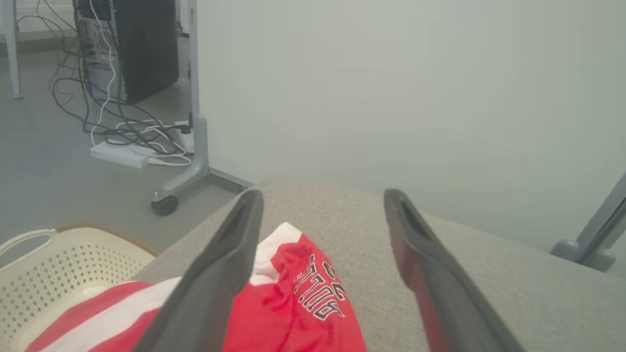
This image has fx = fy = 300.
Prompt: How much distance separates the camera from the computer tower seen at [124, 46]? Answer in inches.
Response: It's about 53.9 inches away.

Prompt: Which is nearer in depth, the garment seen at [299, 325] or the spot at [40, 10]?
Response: Should be the garment seen at [299, 325].

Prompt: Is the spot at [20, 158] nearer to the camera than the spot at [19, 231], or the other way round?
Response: The spot at [19, 231] sits closer.

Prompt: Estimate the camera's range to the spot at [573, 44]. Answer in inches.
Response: 18.5 inches from the camera.

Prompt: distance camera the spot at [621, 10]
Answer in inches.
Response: I'd estimate 16.7 inches.

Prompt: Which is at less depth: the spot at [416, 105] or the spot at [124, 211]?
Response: The nearer one is the spot at [416, 105].

